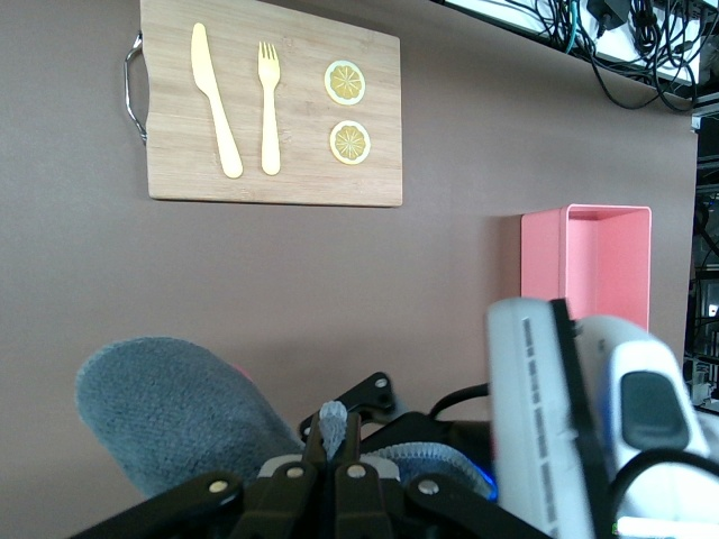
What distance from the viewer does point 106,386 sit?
17.2 centimetres

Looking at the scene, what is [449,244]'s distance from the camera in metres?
0.726

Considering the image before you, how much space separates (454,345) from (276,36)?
53.5cm

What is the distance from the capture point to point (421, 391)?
71.2 centimetres

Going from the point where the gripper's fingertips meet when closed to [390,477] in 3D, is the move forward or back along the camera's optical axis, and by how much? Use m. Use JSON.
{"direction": "back", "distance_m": 0.040}

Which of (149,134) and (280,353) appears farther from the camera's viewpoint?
(280,353)

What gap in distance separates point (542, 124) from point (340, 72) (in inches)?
17.07

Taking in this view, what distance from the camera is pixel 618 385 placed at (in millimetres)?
175

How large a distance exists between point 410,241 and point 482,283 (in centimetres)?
17.2

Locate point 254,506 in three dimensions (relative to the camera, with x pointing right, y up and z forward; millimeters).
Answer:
(-25, -54, 99)

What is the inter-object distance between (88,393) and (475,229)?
2.192 feet

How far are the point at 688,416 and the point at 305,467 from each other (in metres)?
0.156

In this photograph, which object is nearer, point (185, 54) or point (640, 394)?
point (640, 394)

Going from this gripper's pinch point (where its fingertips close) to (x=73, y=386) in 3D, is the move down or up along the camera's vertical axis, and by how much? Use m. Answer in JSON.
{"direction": "down", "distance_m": 0.060}

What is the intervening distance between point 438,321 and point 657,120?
2.570ft

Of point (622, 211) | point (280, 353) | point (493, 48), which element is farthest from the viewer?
point (622, 211)

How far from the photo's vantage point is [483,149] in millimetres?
754

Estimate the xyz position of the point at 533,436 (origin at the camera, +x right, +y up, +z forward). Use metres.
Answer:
(0.073, -0.070, 0.186)

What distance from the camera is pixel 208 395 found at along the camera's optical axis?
0.173 m

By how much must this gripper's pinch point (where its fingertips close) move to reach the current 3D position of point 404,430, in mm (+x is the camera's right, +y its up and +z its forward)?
(33, -22, 70)

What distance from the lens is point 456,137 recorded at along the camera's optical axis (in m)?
0.722

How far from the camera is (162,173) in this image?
0.491 meters

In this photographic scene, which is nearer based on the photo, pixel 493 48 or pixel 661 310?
pixel 493 48

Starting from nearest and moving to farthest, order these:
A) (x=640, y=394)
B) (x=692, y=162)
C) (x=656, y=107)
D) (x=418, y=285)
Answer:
(x=640, y=394)
(x=418, y=285)
(x=656, y=107)
(x=692, y=162)

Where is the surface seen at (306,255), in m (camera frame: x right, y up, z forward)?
(-0.078, 0.026, 0.598)

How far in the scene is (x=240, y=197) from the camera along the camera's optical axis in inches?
21.28

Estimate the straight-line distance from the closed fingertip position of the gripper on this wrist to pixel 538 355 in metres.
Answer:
0.093
